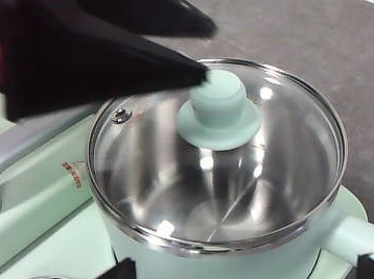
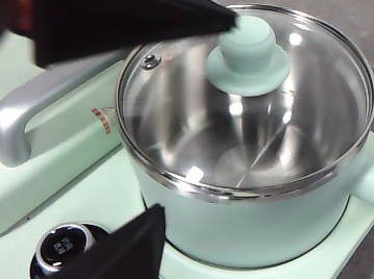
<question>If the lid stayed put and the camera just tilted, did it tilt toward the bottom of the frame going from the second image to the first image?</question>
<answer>no</answer>
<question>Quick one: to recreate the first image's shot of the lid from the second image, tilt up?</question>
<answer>yes</answer>
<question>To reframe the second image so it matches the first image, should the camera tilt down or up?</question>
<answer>up</answer>
